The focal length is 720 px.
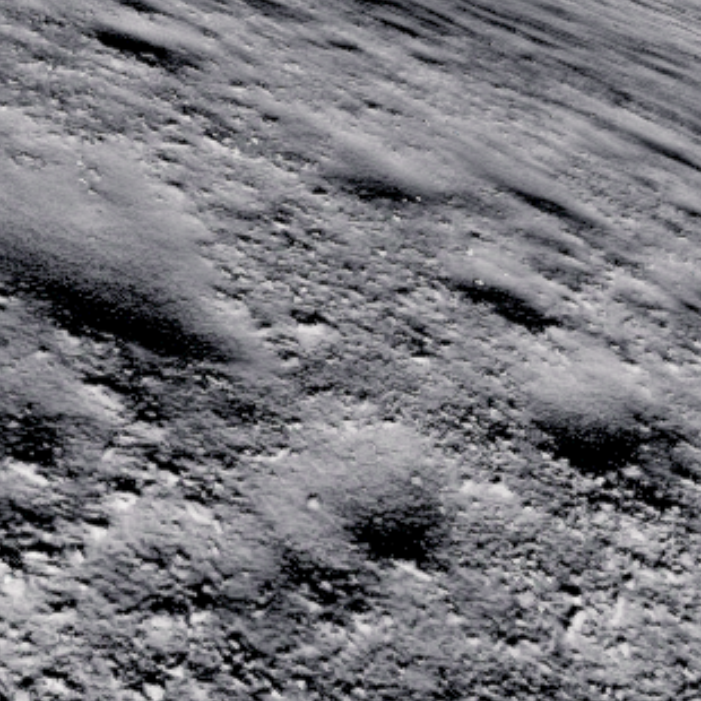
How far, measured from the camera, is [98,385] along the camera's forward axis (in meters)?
2.59

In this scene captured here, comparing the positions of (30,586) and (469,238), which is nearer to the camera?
(30,586)

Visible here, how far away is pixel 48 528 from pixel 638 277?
4.65m

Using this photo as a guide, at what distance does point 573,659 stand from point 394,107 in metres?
4.84

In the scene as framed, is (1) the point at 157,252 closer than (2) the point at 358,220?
Yes

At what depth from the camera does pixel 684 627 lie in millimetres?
3037

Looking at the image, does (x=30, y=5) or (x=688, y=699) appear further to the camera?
(x=30, y=5)

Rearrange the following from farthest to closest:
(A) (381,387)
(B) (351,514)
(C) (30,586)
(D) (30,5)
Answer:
1. (D) (30,5)
2. (A) (381,387)
3. (B) (351,514)
4. (C) (30,586)

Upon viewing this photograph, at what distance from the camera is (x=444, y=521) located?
288 cm

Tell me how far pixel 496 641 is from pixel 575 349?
213cm

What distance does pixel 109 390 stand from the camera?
8.51 ft

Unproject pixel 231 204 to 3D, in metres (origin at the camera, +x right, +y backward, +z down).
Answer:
(-0.67, -3.92, -0.83)

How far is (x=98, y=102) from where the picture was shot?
415cm

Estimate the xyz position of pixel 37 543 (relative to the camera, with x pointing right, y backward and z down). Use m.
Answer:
(-0.91, -2.08, 0.55)

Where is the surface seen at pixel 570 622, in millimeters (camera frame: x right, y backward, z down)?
(736, -2796, 917)

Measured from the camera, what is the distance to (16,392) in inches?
94.6

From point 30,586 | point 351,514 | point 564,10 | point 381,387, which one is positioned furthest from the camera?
point 564,10

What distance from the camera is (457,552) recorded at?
9.16 ft

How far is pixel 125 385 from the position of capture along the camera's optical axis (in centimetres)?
264

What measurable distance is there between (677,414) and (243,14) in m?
5.16

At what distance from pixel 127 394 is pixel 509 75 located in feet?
25.9

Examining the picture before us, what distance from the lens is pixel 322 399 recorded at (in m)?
3.07

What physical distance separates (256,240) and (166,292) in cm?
77
